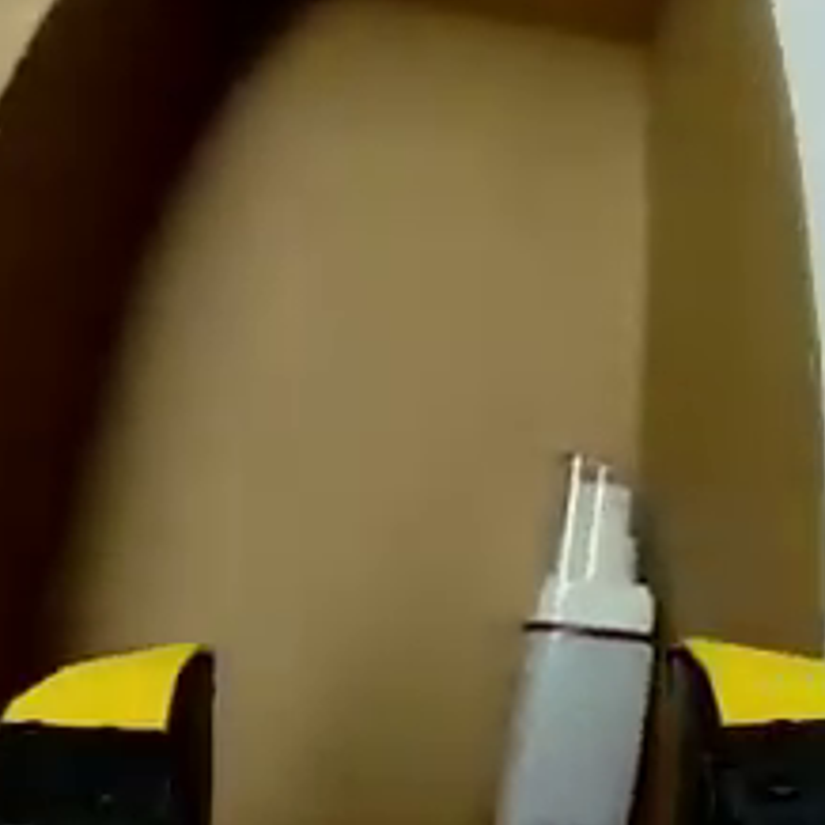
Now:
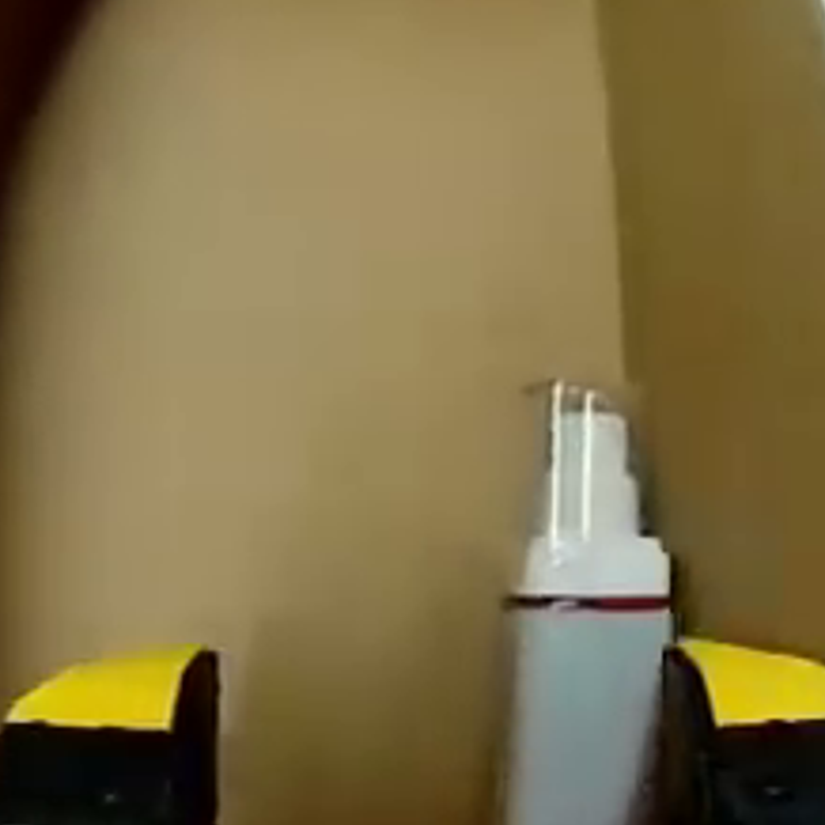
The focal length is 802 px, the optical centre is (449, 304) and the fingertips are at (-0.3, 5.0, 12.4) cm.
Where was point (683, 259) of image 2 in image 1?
[689, 365]
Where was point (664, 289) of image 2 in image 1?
[672, 388]
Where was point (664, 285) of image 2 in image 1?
[673, 385]
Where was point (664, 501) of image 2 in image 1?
[659, 560]
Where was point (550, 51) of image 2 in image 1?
[602, 182]
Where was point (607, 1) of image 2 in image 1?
[654, 141]
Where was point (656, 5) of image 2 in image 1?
[692, 154]
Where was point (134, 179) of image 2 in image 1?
[250, 264]
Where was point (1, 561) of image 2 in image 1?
[102, 570]
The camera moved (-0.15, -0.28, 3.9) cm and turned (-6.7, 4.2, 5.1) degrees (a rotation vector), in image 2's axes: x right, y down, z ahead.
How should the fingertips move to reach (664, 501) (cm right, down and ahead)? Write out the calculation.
Match in image 1: (659, 560)
Lens distortion: too large to triangulate
Depth by eye ≈ 15.3 cm
Right of the camera ≈ 4.3 cm
Down from the camera ≈ 3.9 cm
From the fingertips = (right, down, depth) - fingertips = (4.3, 3.9, 15.3) - (-0.3, 5.0, 12.4) = (4.6, -1.1, 2.9) cm
If I closed now, would that point be between the fingertips? no
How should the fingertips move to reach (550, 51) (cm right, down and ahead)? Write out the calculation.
Match in image 1: (602, 182)
Lens distortion: too large to triangulate
Depth by eye ≈ 20.1 cm
Right of the camera ≈ 2.6 cm
Down from the camera ≈ -6.6 cm
From the fingertips = (right, down, depth) - fingertips = (2.6, -6.6, 20.1) - (-0.3, 5.0, 12.4) = (2.9, -11.6, 7.7) cm
If I closed now, would that point be between the fingertips? no
